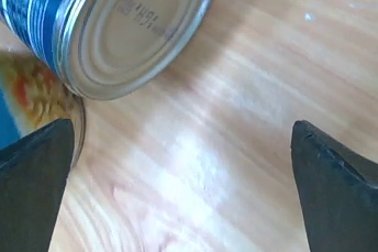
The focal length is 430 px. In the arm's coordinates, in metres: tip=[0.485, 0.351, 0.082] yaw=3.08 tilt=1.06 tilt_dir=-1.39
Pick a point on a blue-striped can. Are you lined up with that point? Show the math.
Blue-striped can: pixel (131, 23)
Going straight down, the gripper lands at: (232, 132)
Offset right in the image ≈ -0.026 m
Offset up in the image ≈ 0.043 m
Image right, in the arm's axes = (cos(yaw), sin(yaw)) = (cos(3.08), sin(3.08)) = (-0.998, 0.062)
Image up, in the arm's axes = (-sin(yaw), cos(yaw)) = (-0.062, -0.998)
Move = offset right × image right + offset up × image up = -0.026 × (-0.998, 0.062) + 0.043 × (-0.062, -0.998) = (0.023, -0.045) m
New position = tip + move = (0.485, 0.351) + (0.023, -0.045) = (0.508, 0.306) m
Length of the move = √(0.023² + (-0.045)²) = 0.051 m
Lined up (within 0.02 m)? 0.051 ≥ 0.02, so no
